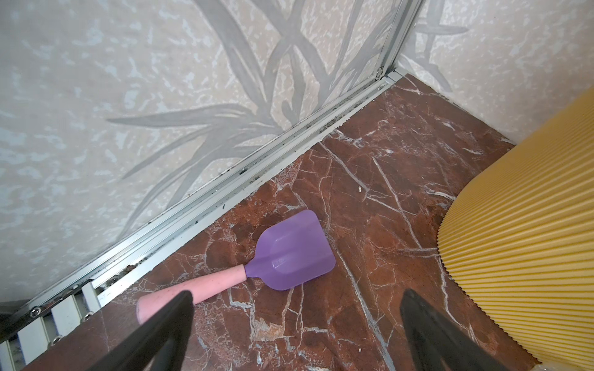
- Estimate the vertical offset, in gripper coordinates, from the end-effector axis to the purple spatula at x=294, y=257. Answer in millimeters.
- Shift 88 millimeters down.
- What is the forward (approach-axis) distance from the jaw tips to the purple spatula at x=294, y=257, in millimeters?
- 116 millimeters in the pointing direction.
